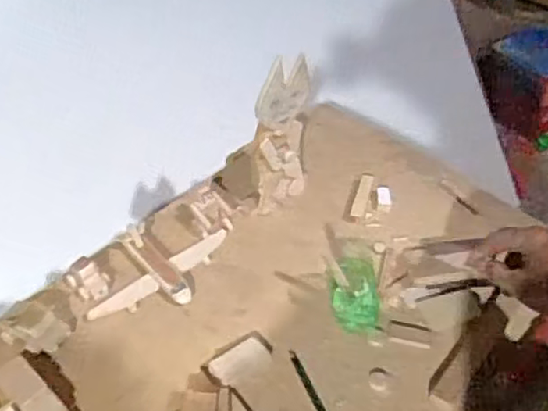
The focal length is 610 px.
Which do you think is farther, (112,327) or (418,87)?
(418,87)

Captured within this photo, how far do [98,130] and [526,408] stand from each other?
0.993 m

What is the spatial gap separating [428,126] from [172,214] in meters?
1.097

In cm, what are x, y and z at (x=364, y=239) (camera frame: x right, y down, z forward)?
(11.9, 4.2, 81.3)

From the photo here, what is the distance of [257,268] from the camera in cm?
79.8

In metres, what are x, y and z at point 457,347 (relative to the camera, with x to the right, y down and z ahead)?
(0.201, 0.152, 0.692)

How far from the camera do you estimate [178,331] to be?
0.732 metres

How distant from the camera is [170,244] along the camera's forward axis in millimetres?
830

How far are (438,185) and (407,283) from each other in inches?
6.94

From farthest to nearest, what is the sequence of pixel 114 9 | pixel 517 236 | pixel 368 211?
pixel 114 9
pixel 368 211
pixel 517 236

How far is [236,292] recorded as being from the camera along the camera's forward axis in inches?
30.12

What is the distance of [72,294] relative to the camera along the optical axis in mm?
774

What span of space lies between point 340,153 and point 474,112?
0.956 meters

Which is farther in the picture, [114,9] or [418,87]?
[418,87]

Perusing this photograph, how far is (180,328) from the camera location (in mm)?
734

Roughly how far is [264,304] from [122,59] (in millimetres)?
693

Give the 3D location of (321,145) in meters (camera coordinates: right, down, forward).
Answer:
(0.072, -0.091, 0.916)

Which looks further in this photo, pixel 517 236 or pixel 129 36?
pixel 129 36

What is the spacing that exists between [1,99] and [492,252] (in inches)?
38.28

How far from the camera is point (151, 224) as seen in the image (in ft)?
2.818

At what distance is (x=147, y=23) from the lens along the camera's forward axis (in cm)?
116.1

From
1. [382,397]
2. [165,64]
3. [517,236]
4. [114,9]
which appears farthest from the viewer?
[165,64]

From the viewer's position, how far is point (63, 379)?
697 mm
